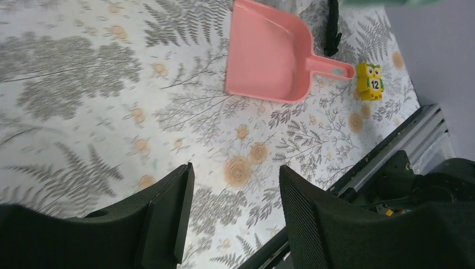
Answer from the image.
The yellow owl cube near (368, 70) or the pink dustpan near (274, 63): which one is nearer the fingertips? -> the pink dustpan
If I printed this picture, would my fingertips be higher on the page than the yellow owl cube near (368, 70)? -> no
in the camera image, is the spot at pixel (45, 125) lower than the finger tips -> no
